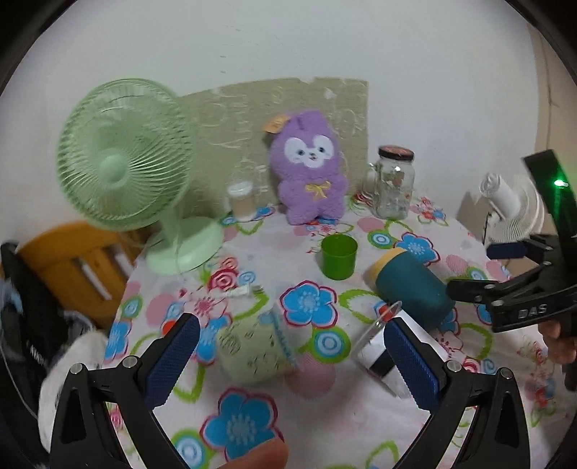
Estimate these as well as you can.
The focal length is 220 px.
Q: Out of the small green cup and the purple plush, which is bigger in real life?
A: the purple plush
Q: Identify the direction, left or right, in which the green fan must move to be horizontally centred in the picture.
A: right
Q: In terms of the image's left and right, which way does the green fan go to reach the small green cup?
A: right
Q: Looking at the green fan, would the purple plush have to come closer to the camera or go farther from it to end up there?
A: closer
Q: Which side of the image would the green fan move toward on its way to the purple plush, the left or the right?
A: right
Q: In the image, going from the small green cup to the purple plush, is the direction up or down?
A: up
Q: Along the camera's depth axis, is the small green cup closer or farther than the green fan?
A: farther
